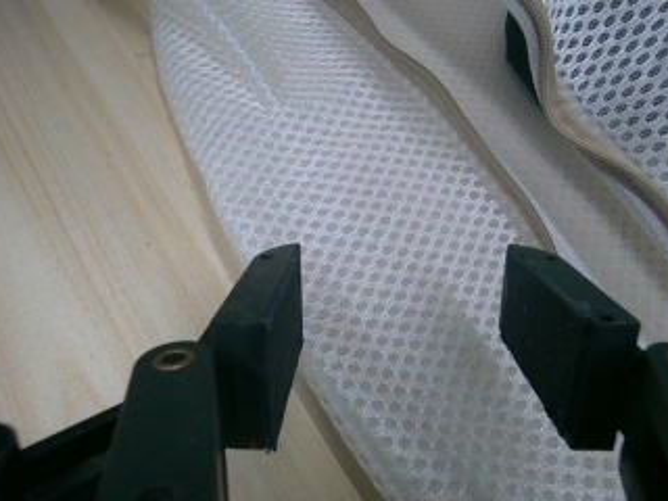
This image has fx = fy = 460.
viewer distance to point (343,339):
0.11 m
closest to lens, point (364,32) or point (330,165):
Point (330,165)
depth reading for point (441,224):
0.12 m
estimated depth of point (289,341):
0.08 m
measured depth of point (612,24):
0.13 m
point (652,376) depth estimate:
0.06 m
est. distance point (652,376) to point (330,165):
0.10 m
